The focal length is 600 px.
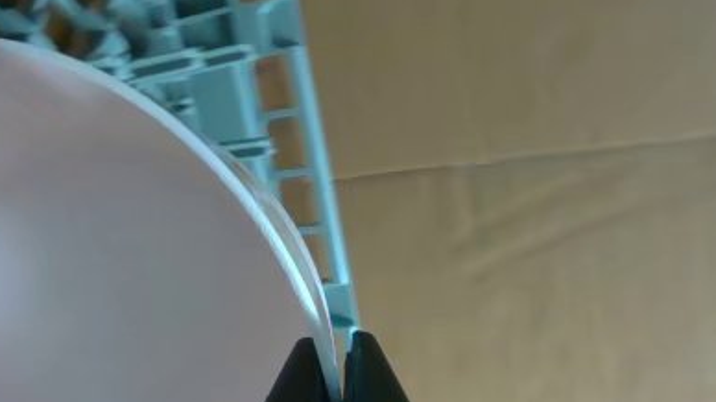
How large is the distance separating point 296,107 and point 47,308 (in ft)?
0.858

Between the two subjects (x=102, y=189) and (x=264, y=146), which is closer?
(x=102, y=189)

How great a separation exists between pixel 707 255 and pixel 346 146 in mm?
314

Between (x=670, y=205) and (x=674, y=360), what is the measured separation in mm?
134

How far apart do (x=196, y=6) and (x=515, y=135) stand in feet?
0.940

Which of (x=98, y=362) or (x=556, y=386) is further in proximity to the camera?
(x=556, y=386)

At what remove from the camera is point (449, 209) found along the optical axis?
0.551 m

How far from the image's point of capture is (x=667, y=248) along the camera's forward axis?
504 mm

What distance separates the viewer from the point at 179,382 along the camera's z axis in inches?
5.26

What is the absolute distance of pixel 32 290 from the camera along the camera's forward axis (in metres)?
0.134

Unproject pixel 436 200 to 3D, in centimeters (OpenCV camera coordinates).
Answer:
(7.0, -0.2, 55.3)

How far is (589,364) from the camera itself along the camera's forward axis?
54.6 centimetres

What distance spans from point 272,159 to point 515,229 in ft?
0.808

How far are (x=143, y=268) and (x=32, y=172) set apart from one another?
0.032m

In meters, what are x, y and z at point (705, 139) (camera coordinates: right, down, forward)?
(0.269, -0.049, 0.476)

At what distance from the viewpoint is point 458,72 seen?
51.9 centimetres

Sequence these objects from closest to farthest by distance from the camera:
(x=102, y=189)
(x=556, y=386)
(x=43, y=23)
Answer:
1. (x=102, y=189)
2. (x=43, y=23)
3. (x=556, y=386)

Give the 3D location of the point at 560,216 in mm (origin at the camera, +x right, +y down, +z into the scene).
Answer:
(172, 13, 524)

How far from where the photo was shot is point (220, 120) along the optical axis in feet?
1.278

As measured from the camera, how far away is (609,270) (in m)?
0.522

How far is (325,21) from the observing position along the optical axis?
21.35 inches

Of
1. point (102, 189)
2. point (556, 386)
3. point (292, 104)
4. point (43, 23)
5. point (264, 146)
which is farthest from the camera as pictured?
point (556, 386)

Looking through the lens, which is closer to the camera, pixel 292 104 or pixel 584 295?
pixel 292 104
